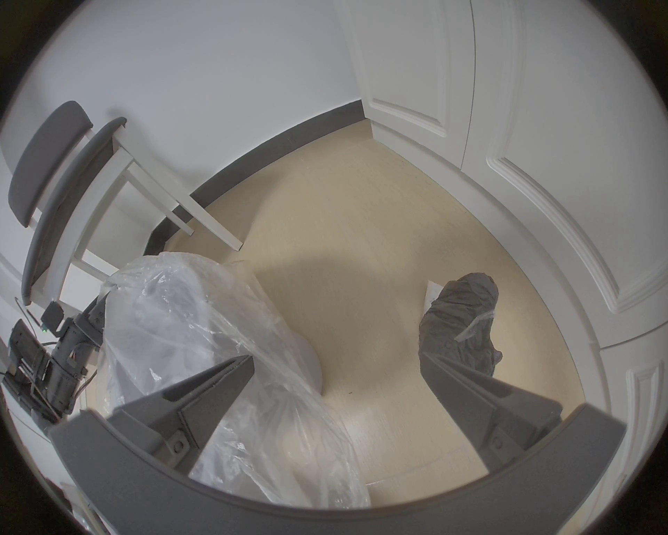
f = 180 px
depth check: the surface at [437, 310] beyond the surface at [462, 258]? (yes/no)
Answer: No
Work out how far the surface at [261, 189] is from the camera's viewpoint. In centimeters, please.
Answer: 60.0 cm
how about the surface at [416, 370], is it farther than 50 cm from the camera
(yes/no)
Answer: No
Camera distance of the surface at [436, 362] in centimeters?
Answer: 7.7 cm
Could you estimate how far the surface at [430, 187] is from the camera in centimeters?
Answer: 39.4 cm
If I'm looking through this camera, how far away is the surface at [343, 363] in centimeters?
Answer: 28.3 cm
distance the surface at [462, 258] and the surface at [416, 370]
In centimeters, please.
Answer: 21.8 cm
